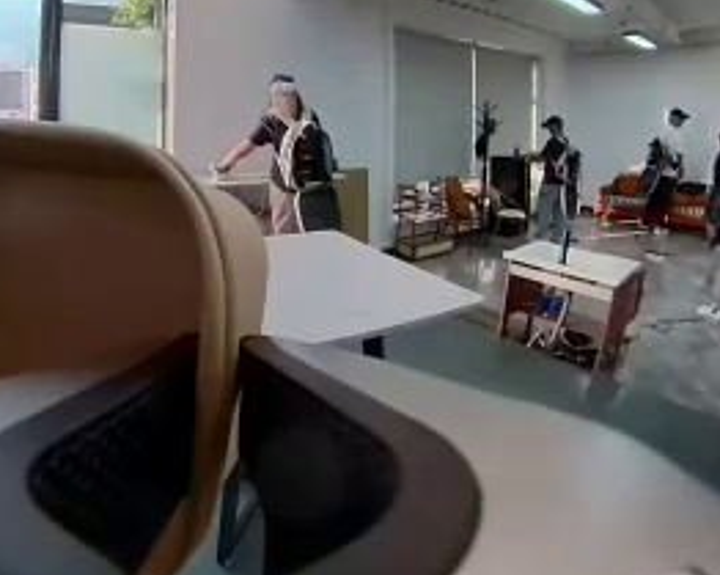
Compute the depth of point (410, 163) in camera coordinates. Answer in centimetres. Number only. 453.9
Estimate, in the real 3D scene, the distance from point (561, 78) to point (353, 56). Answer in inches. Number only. 149.8
